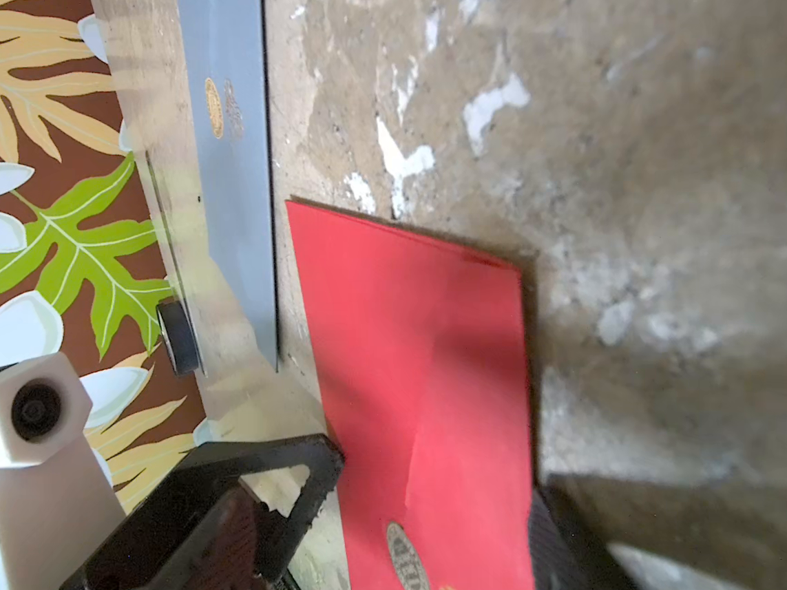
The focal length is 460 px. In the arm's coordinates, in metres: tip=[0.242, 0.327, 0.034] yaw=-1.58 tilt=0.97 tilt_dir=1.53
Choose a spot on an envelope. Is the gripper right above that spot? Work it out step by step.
Envelope: at (412, 306)
Going straight down, the gripper lands at: (477, 460)
Gap right in the picture ≈ -0.025 m
Gap up in the picture ≈ 0.026 m
Picture right, in the arm's axes = (cos(yaw), sin(yaw)) = (cos(-1.58), sin(-1.58)) = (-0.009, -1.000)
Picture up, in the arm's axes = (-sin(yaw), cos(yaw)) = (1.000, -0.009)
Move = gap right × picture right + gap up × picture up = -0.025 × (-0.009, -1.000) + 0.026 × (1.000, -0.009) = (0.026, 0.025) m
New position = tip + move = (0.242, 0.327) + (0.026, 0.025) = (0.268, 0.352) m
Length of the move = √(0.026² + 0.025²) = 0.036 m
Lined up (within 0.02 m)? 0.036 ≥ 0.02, so no
